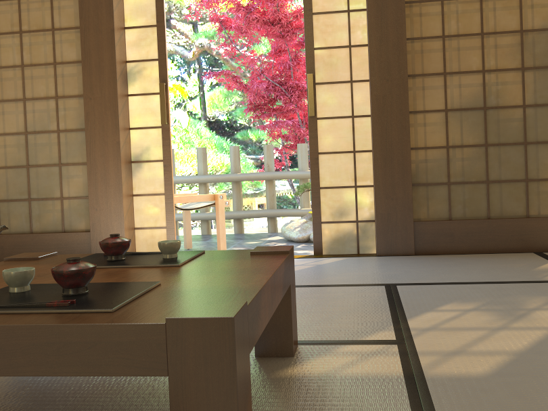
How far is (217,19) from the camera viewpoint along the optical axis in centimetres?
771

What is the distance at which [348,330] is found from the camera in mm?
2276

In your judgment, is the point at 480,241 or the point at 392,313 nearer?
the point at 392,313

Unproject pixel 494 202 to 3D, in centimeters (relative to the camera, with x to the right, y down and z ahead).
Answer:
(150, -2, 405)

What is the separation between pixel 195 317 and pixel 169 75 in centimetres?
962

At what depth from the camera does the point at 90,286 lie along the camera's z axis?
4.92 feet

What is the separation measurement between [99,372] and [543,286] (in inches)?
93.3

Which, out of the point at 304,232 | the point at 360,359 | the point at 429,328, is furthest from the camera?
the point at 304,232

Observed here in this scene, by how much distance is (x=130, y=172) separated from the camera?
449 centimetres

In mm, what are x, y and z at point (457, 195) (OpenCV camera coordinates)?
(1256, -70, 4084)

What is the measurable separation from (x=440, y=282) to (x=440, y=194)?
1.14 meters

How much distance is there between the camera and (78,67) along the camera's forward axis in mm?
4407

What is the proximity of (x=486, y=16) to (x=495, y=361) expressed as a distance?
9.40 feet

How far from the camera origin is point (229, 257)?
1932 millimetres

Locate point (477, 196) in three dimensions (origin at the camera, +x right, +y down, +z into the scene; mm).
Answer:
(1385, -65, 4067)

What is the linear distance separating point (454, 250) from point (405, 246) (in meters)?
0.33

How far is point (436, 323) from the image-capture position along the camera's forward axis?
230cm

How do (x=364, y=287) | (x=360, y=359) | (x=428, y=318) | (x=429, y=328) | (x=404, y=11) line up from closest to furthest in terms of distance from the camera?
(x=360, y=359), (x=429, y=328), (x=428, y=318), (x=364, y=287), (x=404, y=11)

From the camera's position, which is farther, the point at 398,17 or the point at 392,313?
the point at 398,17

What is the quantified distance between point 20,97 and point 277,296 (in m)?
3.58

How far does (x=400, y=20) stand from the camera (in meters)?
3.97

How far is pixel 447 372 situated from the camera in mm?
1771

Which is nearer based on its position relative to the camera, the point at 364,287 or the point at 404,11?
the point at 364,287
